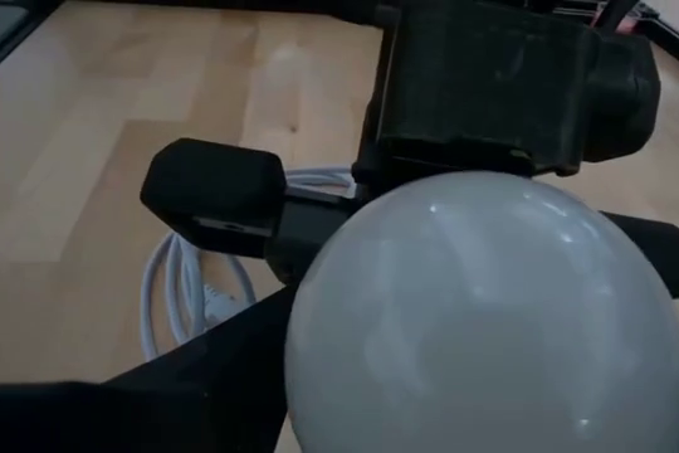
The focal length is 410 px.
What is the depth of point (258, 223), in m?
0.13
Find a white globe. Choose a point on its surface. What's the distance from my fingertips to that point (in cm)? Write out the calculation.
Where the fingertips would meet: pixel (423, 299), depth ≈ 10.9 cm
White globe: pixel (487, 337), depth ≈ 5.9 cm
Forward = object depth − fingertip depth = 5.9 − 10.9 = -5.0 cm
Right of the fingertips ≈ 0.4 cm
Down from the fingertips ≈ -0.3 cm
Total distance = √(forward² + right² + down²) = √((-5.0)² + 0.4² + (-0.3)²) = 5.0 cm
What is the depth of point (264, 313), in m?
0.09
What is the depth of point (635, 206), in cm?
30.5
